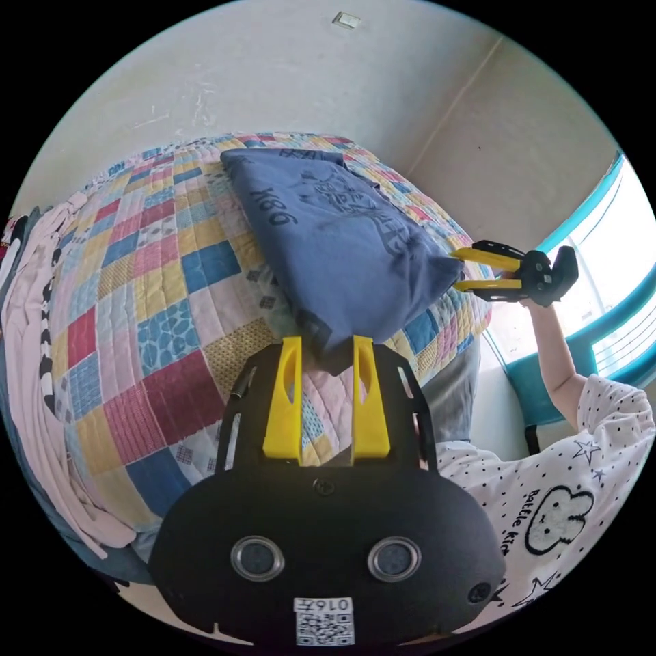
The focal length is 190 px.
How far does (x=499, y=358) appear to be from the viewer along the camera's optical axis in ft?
4.41

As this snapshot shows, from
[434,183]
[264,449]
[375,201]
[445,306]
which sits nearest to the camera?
[264,449]

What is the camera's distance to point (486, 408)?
42.09 inches

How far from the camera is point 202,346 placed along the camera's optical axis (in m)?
0.17

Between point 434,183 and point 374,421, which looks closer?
point 374,421

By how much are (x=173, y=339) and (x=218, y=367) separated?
65 mm

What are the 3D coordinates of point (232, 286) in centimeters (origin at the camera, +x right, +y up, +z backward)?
(-12.1, 5.8, -21.2)

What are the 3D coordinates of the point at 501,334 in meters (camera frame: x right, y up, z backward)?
(1.736, -0.010, -1.474)

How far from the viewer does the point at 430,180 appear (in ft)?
3.55

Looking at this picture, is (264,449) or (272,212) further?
(272,212)

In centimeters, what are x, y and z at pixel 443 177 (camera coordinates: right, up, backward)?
(84.0, 116.7, -99.4)

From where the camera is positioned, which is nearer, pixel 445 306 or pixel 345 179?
pixel 445 306

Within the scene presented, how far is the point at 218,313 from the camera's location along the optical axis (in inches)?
7.64

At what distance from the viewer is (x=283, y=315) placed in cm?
21.3

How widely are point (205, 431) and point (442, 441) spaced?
0.46m

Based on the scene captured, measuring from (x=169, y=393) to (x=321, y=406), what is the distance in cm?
15.9

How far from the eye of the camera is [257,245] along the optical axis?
247mm

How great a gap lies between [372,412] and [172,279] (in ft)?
0.90

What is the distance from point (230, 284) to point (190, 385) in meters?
0.13

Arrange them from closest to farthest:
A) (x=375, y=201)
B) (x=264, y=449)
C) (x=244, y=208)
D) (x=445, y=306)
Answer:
(x=264, y=449) < (x=244, y=208) < (x=445, y=306) < (x=375, y=201)

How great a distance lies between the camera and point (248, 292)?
21.4cm

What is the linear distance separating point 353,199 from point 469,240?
40.8 centimetres

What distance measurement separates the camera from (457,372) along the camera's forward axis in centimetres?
39.2
